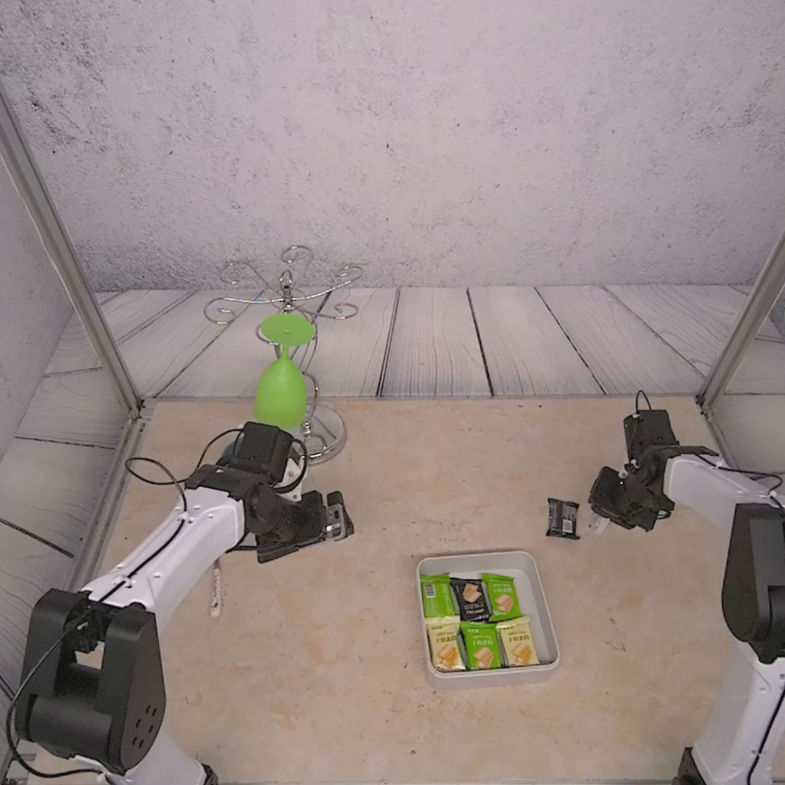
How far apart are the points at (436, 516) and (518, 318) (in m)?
0.400
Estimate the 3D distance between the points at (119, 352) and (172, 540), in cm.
76.0
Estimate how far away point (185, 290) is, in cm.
108.2
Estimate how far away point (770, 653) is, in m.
0.553
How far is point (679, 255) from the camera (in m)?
1.035
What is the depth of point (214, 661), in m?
0.894
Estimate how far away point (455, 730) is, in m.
0.833
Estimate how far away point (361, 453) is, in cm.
116.2
